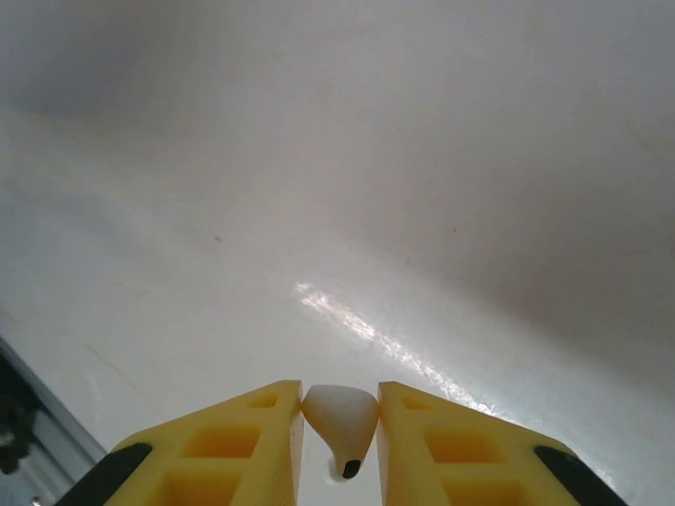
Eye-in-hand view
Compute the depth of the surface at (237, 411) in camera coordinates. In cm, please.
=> 7.4 cm
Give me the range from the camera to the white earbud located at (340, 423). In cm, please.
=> 8.1 cm
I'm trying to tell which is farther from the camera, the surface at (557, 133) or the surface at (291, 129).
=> the surface at (291, 129)
